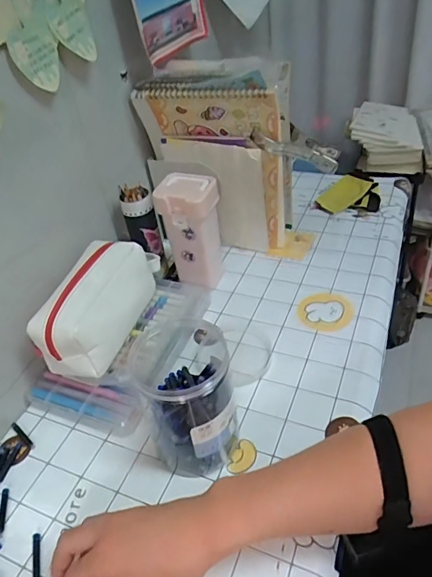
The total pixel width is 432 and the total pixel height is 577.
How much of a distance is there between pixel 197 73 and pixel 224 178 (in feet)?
0.520

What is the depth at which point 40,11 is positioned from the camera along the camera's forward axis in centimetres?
50.7

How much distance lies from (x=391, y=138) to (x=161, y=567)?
1.327 m

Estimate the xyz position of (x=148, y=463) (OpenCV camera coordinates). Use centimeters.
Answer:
(-7.7, 20.1, 51.6)

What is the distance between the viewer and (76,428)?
562mm

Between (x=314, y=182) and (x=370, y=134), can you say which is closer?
(x=314, y=182)

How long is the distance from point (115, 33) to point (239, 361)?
48.9 cm

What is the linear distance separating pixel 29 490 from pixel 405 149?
132.3cm

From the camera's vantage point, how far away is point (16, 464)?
0.530m

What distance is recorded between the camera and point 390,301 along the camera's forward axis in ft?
2.260

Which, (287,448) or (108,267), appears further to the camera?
(108,267)

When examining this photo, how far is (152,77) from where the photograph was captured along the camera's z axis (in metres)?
0.676

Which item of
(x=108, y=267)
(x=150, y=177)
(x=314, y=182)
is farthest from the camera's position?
(x=314, y=182)

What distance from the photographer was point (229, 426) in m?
0.486

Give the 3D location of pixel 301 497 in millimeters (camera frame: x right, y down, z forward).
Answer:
(69, 168, 363)

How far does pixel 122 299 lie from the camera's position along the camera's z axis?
0.604 metres

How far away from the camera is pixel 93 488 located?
0.502 meters

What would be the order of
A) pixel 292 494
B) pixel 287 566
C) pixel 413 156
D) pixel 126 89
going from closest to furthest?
pixel 292 494 < pixel 287 566 < pixel 126 89 < pixel 413 156

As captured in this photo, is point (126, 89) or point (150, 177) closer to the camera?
point (126, 89)

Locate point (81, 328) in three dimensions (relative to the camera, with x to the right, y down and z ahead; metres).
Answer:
(-0.155, 0.046, 0.517)

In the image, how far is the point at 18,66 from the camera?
0.490m

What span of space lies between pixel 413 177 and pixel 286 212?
0.795 meters

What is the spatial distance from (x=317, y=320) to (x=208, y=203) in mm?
235
